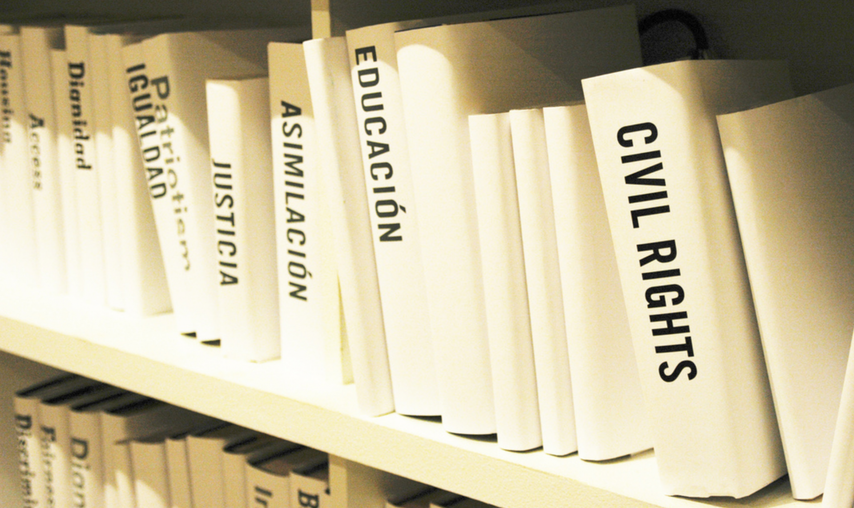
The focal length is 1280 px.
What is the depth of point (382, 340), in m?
0.846
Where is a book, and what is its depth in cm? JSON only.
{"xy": [687, 266], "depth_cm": 68.5}
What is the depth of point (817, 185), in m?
0.712
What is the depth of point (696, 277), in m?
0.685
